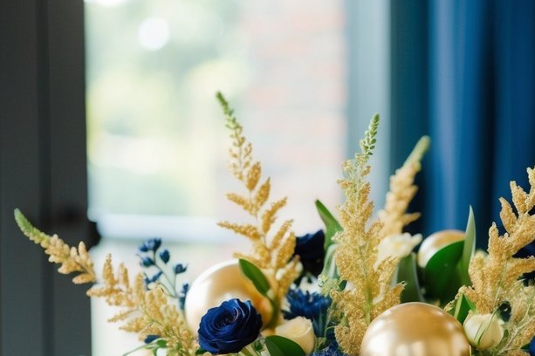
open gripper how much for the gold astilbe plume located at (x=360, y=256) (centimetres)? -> 5.2 cm
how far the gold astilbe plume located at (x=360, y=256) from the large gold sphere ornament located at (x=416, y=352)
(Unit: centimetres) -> 11.2 cm
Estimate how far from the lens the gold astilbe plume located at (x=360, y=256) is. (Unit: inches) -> 53.9 in
